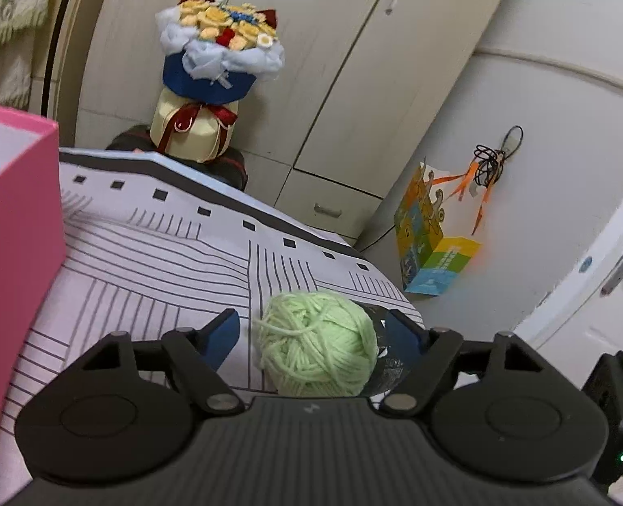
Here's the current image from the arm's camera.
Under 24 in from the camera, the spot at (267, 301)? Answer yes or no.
yes
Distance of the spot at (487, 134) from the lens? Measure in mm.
671 mm
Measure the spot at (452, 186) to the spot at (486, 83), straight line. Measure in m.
0.428 m
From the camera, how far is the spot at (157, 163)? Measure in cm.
33.6 cm
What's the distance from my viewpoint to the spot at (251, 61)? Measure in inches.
18.2 in
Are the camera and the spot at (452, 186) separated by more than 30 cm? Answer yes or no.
yes
